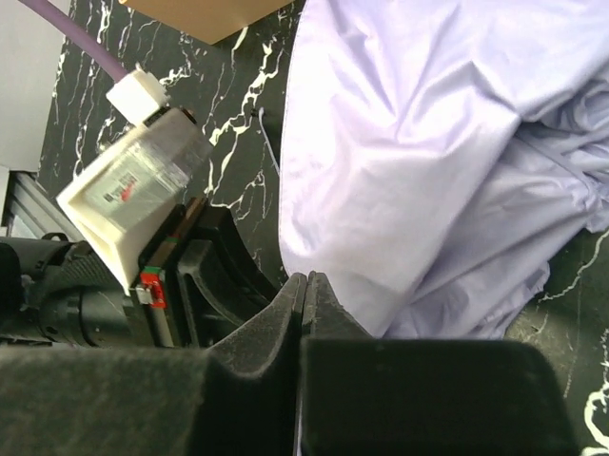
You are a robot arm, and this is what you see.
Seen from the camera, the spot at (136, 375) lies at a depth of 0.033 m.
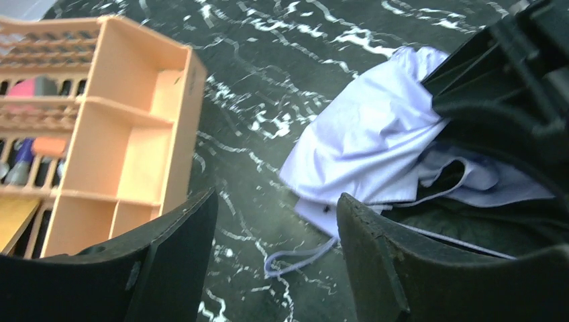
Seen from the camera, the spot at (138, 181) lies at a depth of 0.284 m.
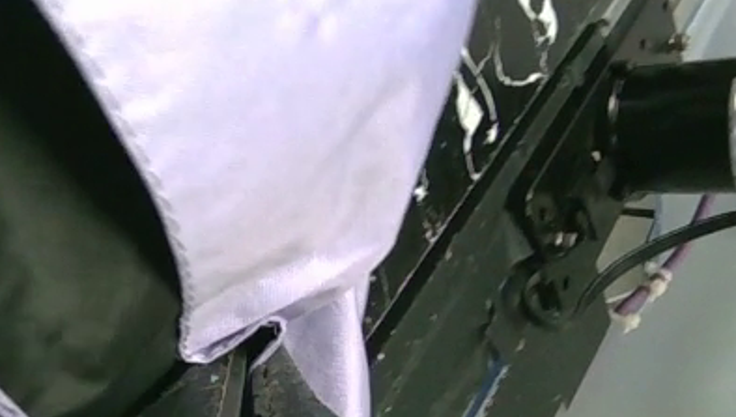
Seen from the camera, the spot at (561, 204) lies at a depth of 0.374 m.
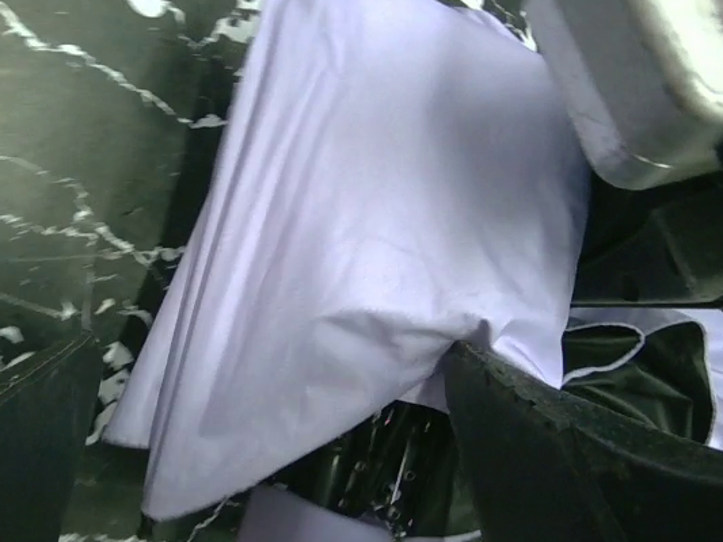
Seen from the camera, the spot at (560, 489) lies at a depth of 0.094 m.
